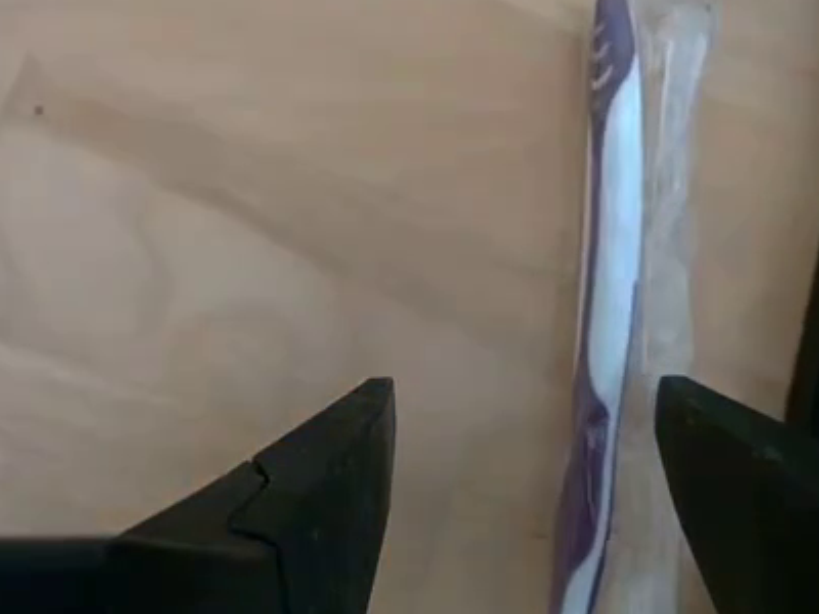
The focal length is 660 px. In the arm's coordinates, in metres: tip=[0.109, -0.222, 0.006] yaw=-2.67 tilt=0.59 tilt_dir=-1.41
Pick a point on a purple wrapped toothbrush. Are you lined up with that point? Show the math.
Purple wrapped toothbrush: pixel (607, 308)
Going straight down, the gripper lands at: (505, 403)
Error right in the picture ≈ 0.018 m
Error up in the picture ≈ 0.018 m
Picture right, in the arm's axes = (cos(yaw), sin(yaw)) = (cos(-2.67), sin(-2.67)) = (-0.891, -0.454)
Picture up, in the arm's axes = (-sin(yaw), cos(yaw)) = (0.454, -0.891)
Move = error right × picture right + error up × picture up = 0.018 × (-0.891, -0.454) + 0.018 × (0.454, -0.891) = (-0.008, -0.024) m
New position = tip + move = (0.109, -0.222) + (-0.008, -0.024) = (0.101, -0.246) m
Distance to move = √((-0.008)² + (-0.024)²) = 0.025 m
Lined up (within 0.02 m)? 0.025 ≥ 0.02, so no
